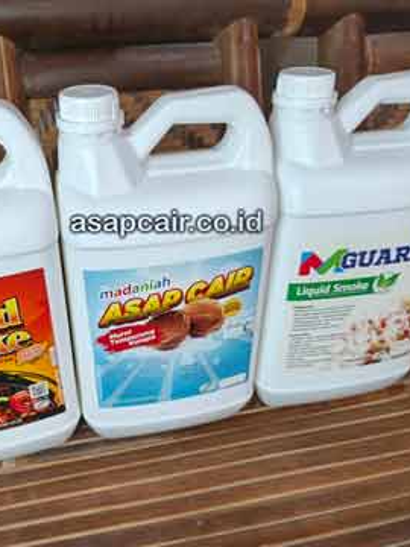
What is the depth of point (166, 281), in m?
0.39
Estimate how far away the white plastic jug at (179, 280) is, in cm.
44.7
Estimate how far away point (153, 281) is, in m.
0.39
